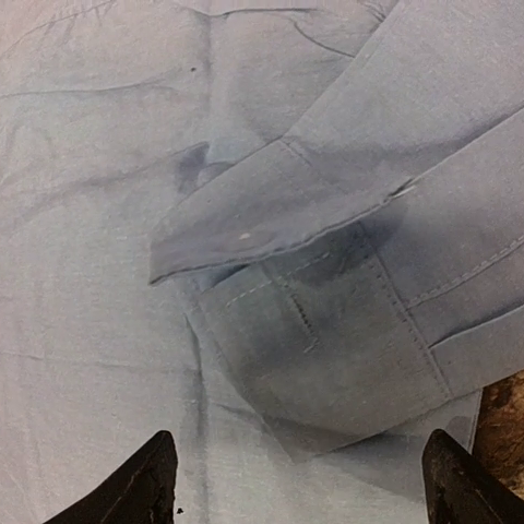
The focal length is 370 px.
The end-effector-frame vertical offset from the gripper line to the cloth seen at (94, 103) comes out to 92 millimetres up.
Measured sideways from the fingers, the position of the cloth seen at (94, 103) is 100 millimetres left.
The gripper's remaining advance to be level with the cloth seen at (94, 103) is 107 millimetres.
